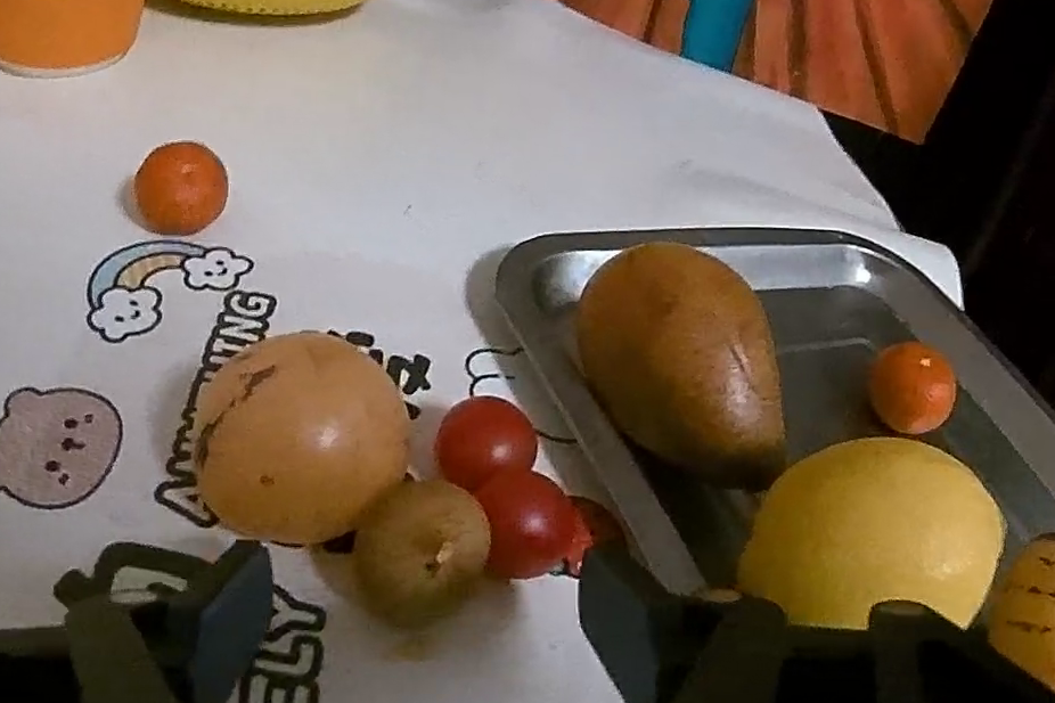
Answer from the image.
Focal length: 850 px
Trimming one side off the image so that the small orange near column 912, row 387 is cut out, which side goes, the right or left? Answer: right
If the arms must not cross, with one working from the image's left and the other from its right, which object goes to the right arm, the small brown fruit near column 422, row 550 or the small orange near column 912, row 387? Answer: the small orange
Would the lemon near column 869, row 533 have to shift right in the image to move horizontally toward the small brown fruit near column 422, row 550? Answer: no
Which side of the photo, top or bottom, should a crop start from so that the small orange near column 912, row 387 disappears before the small brown fruit near column 422, row 550? Answer: top
